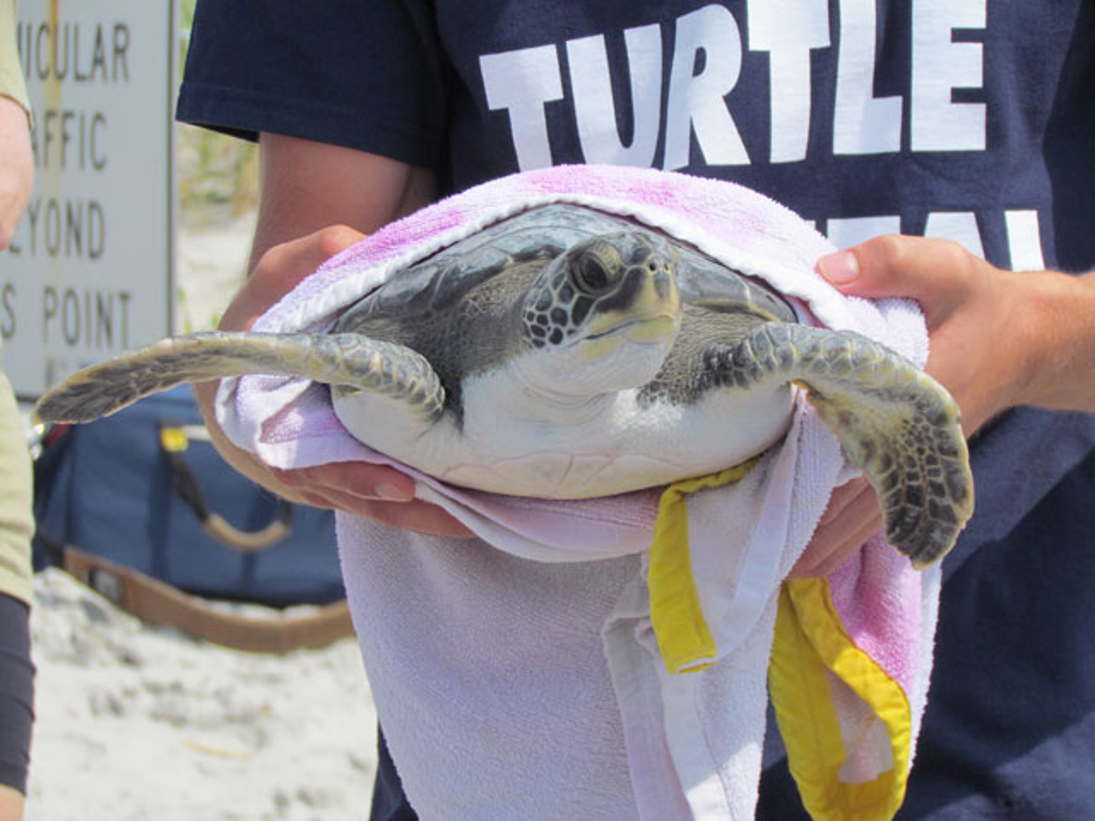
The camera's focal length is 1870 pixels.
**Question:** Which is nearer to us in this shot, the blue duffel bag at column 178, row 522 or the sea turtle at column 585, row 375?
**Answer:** the sea turtle

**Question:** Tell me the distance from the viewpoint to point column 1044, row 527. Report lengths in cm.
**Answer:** around 108.1 cm

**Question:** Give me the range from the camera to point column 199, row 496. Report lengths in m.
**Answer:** around 2.182 m

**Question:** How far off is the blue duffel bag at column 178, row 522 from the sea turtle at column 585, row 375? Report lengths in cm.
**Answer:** around 144.5 cm

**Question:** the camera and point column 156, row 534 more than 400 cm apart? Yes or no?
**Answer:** no

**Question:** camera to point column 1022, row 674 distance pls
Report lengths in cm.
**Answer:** around 107.6 cm

